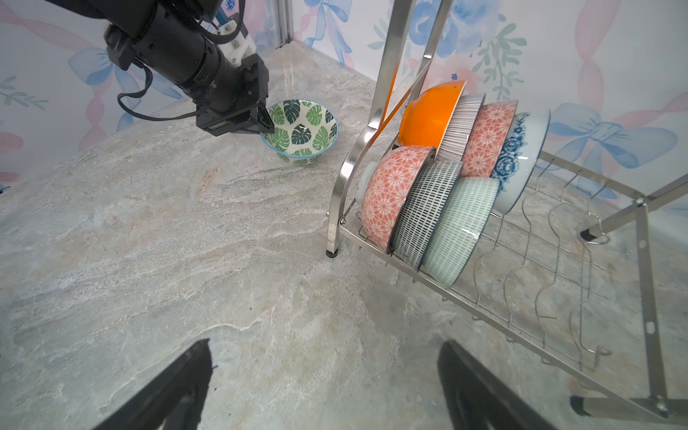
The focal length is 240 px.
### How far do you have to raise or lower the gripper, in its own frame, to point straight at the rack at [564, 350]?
17.4 cm down.

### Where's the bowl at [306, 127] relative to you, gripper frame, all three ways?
2.8 cm left, 2.5 cm up, 38.7 cm forward.

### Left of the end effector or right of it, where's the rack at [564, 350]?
Right.

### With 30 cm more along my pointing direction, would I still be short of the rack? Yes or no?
No.

